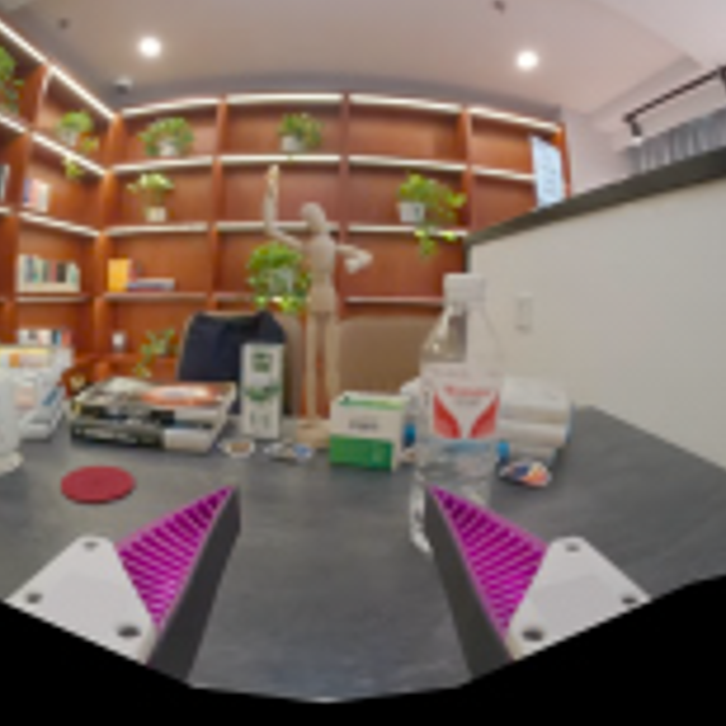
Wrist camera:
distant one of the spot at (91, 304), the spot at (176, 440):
The spot at (91, 304).
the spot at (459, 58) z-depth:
1.93m.
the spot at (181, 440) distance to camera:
0.48m.
